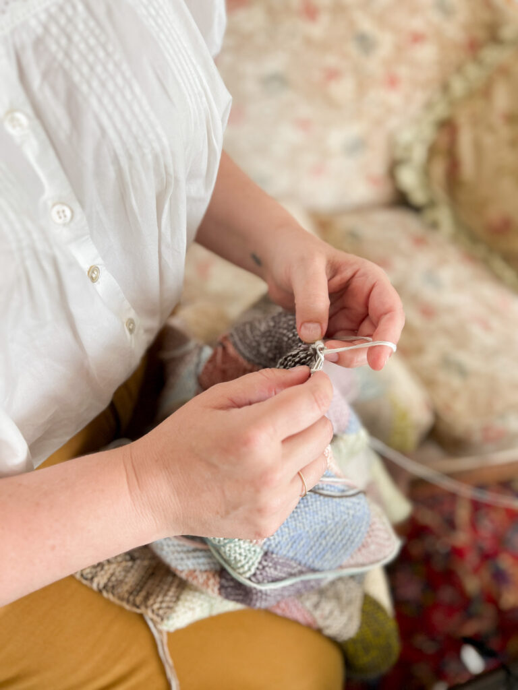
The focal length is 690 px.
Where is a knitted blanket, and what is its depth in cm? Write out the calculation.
Location: (286, 556)
Opposite edges: (255, 316), (258, 606)
Size in the image = √((258 - 255)² + (606 - 316)²) = 290 px
Physical size ≈ 18.0 cm
Distance = focal length × physical size / size in the image = 690 × 18.0 / 290 = 42.8 cm
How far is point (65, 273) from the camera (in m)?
0.343
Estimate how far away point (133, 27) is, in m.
0.332
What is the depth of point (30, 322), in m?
0.346
